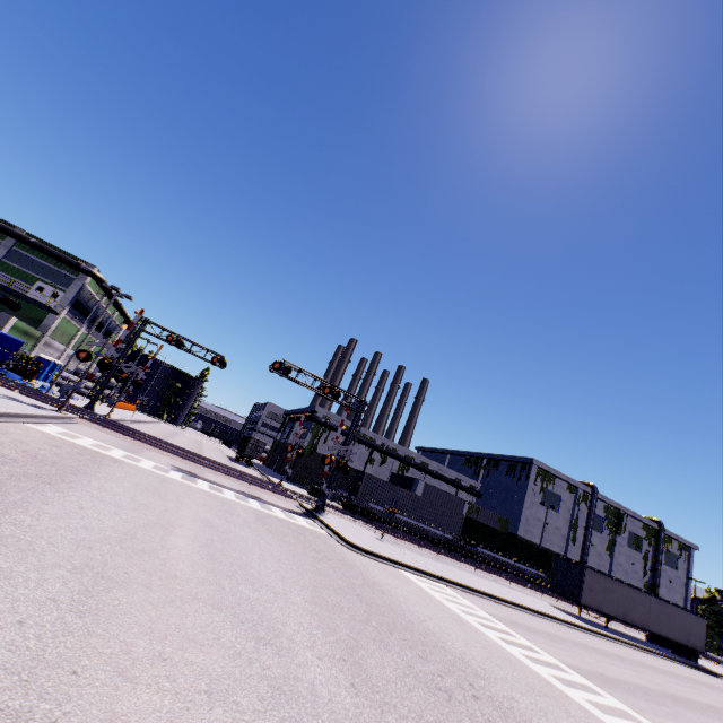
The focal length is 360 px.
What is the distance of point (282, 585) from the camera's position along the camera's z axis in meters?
8.58

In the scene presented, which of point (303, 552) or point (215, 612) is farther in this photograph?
point (303, 552)

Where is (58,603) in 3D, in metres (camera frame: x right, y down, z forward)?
(-3.83, 3.06, 4.57)

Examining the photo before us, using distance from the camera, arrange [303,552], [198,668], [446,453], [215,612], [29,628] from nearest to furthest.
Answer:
[29,628] → [198,668] → [215,612] → [303,552] → [446,453]

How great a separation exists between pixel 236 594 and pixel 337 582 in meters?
4.60

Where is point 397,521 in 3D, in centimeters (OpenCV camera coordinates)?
(342, 1535, 3472)

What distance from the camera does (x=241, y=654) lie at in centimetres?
511

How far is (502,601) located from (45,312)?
2128 inches

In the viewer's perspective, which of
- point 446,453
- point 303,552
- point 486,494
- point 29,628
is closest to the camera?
point 29,628

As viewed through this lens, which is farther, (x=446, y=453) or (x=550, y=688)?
(x=446, y=453)

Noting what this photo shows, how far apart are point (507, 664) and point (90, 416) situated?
2729cm

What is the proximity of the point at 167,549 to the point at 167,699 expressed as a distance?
183 inches

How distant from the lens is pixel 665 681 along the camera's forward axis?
55.9ft

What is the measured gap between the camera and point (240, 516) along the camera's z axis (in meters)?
14.3

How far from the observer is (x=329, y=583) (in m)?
10.3

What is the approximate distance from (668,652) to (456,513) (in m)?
18.7

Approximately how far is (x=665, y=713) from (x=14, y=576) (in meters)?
17.7

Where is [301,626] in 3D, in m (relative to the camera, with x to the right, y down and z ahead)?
(-1.14, 4.99, 6.81)

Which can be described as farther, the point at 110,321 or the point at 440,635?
the point at 110,321

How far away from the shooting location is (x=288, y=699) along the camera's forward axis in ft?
15.0

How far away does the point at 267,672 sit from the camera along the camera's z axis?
16.2ft

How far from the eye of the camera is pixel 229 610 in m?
6.27

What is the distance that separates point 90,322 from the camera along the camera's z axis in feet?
173
